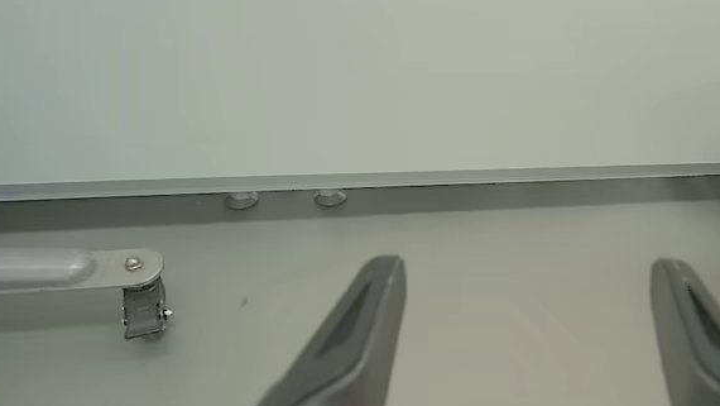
<question>Given the spot at (332, 0) and the spot at (411, 206), return the one farther from the camera.</question>
<answer>The spot at (411, 206).</answer>
<question>How far from the camera would you say the spot at (605, 57) is?</question>
<answer>26.5 in.</answer>
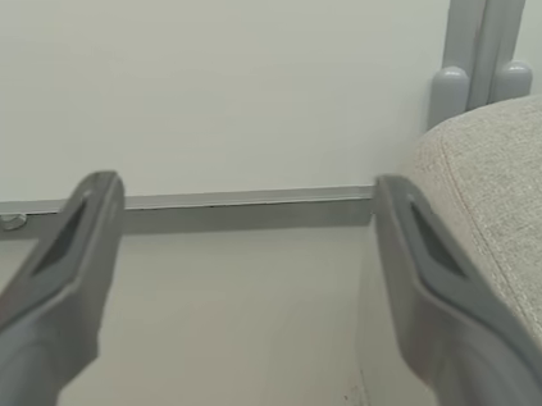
<question>Given the spot at (477, 337) and the spot at (272, 306), return the one farther from the camera.</question>
<answer>The spot at (272, 306).</answer>
<question>How far from the camera would you say the spot at (101, 144) is?</question>
<answer>29.9 in.</answer>
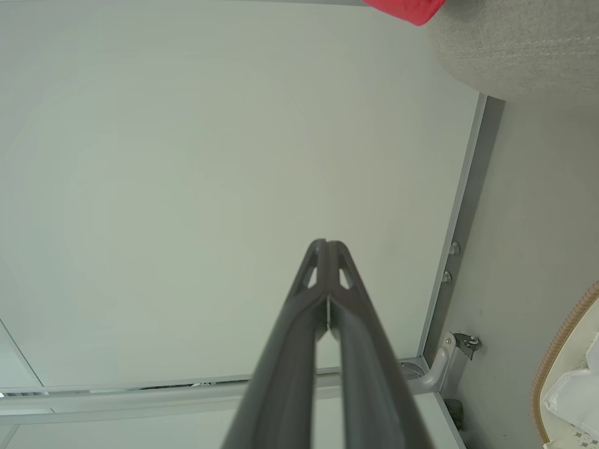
<question>Given the spot at (564, 24) and the spot at (411, 96), return the one farther from the camera.</question>
<answer>The spot at (411, 96).</answer>
<question>How far from the camera would you say the spot at (178, 255) is?</question>
<answer>30.1 in.</answer>
